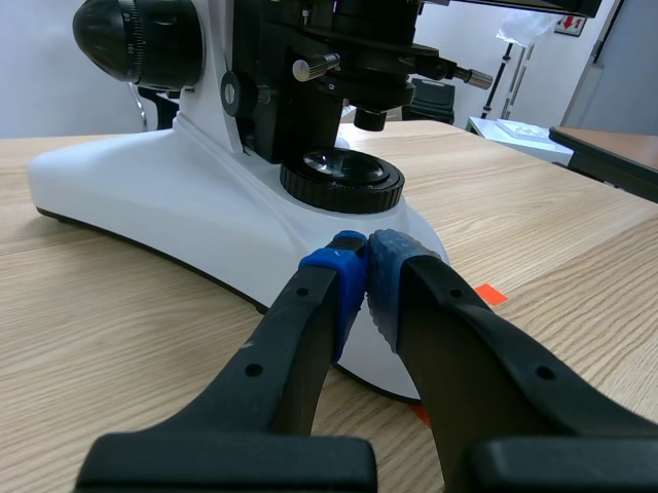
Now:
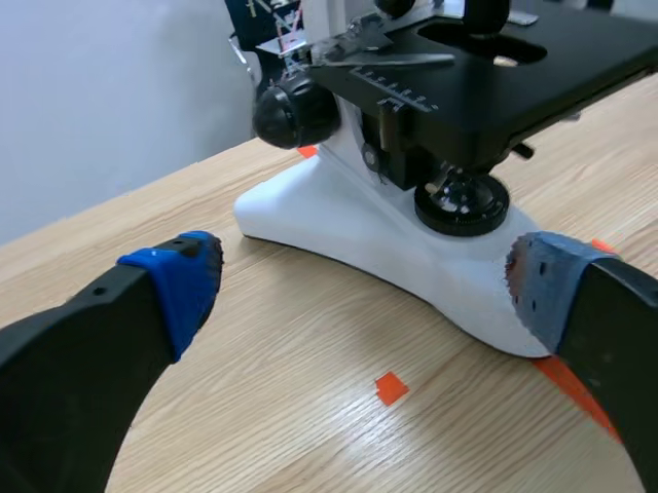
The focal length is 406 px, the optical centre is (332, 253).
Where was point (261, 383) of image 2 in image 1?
out of view
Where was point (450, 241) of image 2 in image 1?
[320, 215]
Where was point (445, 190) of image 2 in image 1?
[324, 158]
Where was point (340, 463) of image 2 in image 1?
out of view
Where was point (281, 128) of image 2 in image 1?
[111, 34]
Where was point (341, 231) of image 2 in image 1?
[175, 203]
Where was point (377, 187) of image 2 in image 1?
[237, 155]
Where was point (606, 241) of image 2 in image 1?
[497, 288]
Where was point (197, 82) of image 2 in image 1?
[81, 114]
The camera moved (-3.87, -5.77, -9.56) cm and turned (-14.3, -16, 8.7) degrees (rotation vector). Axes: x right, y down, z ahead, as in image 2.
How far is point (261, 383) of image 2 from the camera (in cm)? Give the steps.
Same point in image 1: out of view, so can't triangulate
Depth ≈ 29.4 cm
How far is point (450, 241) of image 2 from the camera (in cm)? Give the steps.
Same point in image 1: (320, 215)
Lens distortion: small
With the camera's turn undone = (320, 215) rotated by (14.3, 16, -8.7) degrees = (424, 98)
Disparity in y = 98 - 241 = -143 px
Pixels from centre = 98 - 253 = -155 px
Depth = (focal length × move down - pixels from centre × move ahead) / disparity = (406 × (-5.77) - (-155) × (-9.56)) / (-143) = (-2342.62 - 1481.8) / (-143) = -3824.42 / (-143) = 26.7 cm
